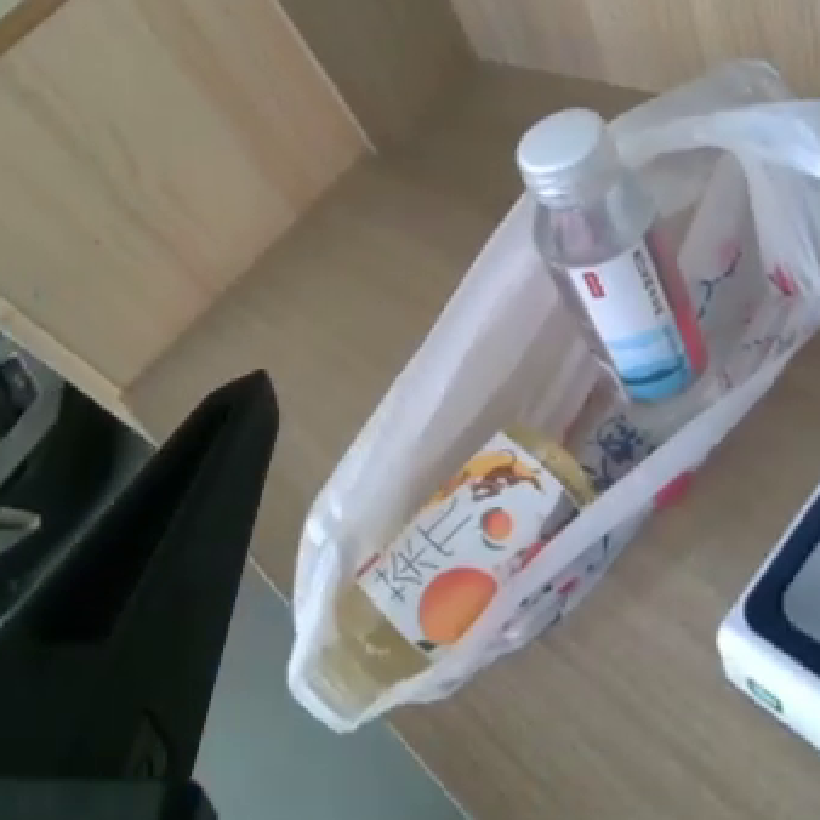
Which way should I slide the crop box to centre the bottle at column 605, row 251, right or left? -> Right.
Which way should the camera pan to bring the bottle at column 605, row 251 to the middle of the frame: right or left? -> Right.
